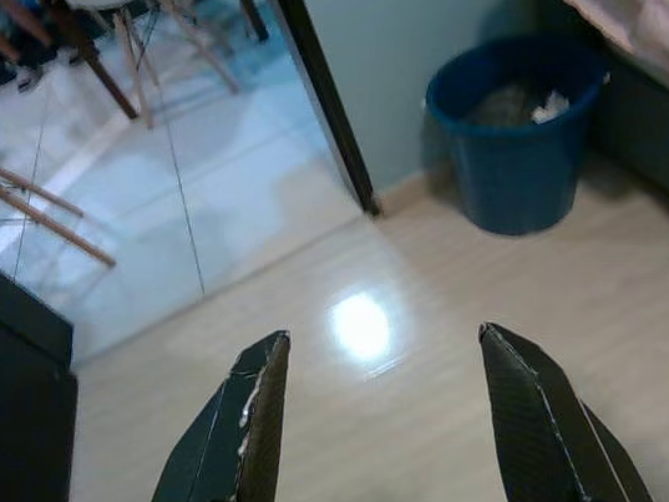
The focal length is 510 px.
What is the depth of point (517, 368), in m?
0.091
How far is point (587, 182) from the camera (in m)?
1.055
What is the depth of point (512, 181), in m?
0.889
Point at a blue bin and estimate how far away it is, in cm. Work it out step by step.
Location: (516, 171)
Edge pixels: (479, 226), (528, 36)
Size in pixels = √((528 - 479)² + (226 - 36)²) = 196 px
Actual size ≈ 36.4 cm
Depth = focal length × actual size / size in pixels = 510 × 36.4 / 196 = 94.7 cm
